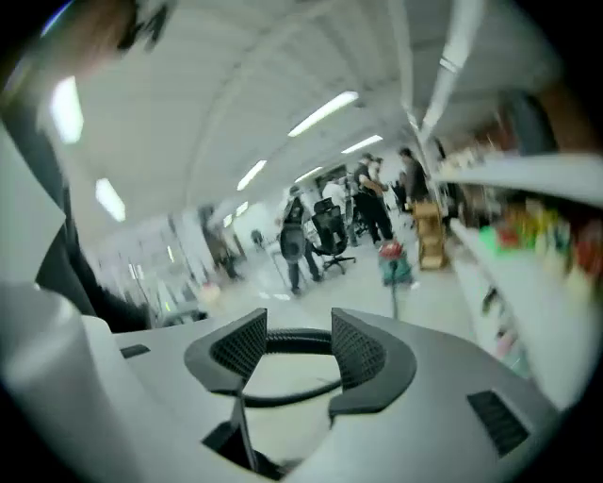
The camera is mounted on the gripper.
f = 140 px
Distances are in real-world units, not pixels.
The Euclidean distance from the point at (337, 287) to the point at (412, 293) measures 3.2 ft.
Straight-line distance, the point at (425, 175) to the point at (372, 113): 8.1 ft.
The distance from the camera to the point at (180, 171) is 7.7 ft.
